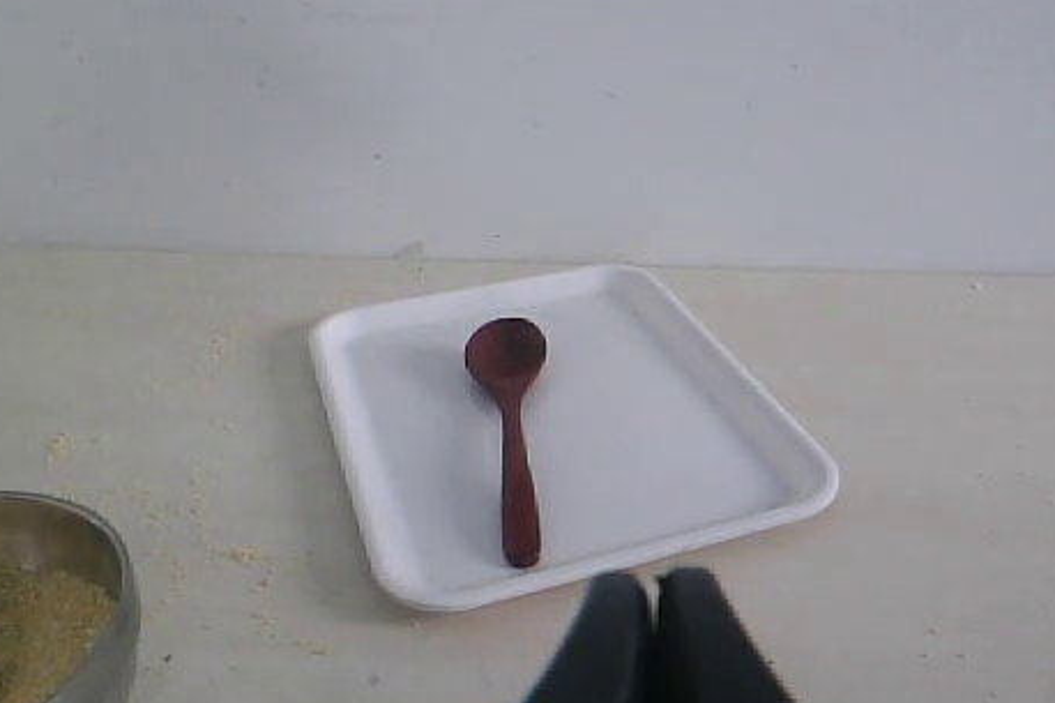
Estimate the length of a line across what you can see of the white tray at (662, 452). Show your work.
True size ~ 19.5 cm
Opposite edges: (345, 476), (747, 373)
Size in the image = sqrt((747 - 345)**2 + (476 - 373)**2) = 415 px
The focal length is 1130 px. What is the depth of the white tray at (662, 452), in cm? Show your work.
Distance from the camera = focal length * true size / size in the image = 1130 * 19.5 / 415 = 53.1 cm
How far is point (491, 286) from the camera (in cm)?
64.4
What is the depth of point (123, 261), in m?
0.71
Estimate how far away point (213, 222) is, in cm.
71.1
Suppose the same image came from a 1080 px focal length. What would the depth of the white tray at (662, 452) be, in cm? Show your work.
Distance from the camera = focal length * true size / size in the image = 1080 * 19.5 / 415 = 50.7 cm
